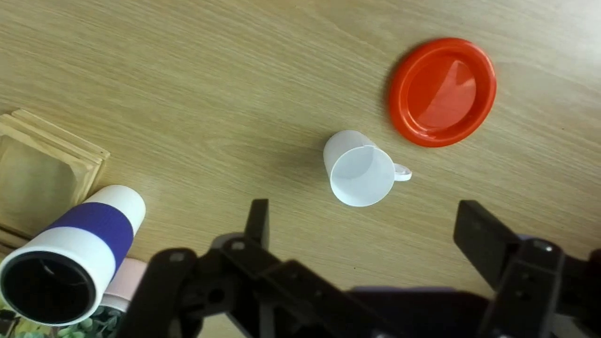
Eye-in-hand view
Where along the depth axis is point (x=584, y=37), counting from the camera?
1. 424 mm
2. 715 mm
1.
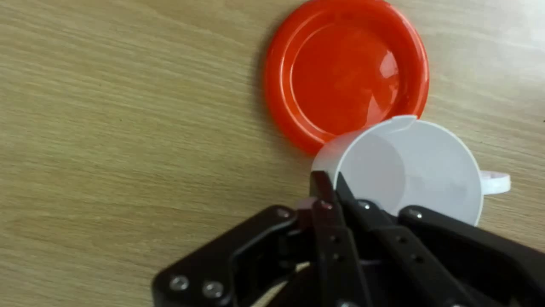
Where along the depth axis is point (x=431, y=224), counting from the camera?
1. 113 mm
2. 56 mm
1.
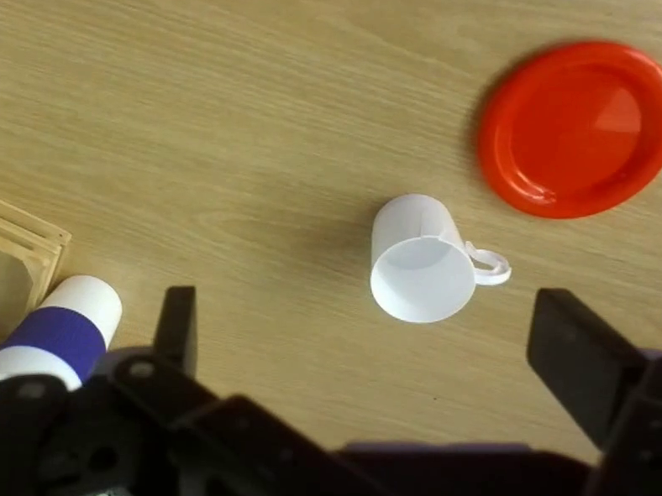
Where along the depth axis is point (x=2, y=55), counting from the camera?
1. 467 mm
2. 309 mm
1.
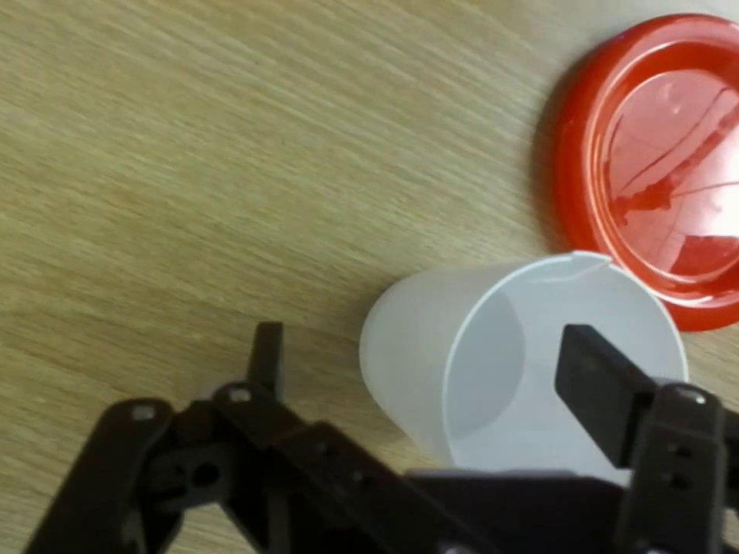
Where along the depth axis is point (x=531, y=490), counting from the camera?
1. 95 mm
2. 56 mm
1.
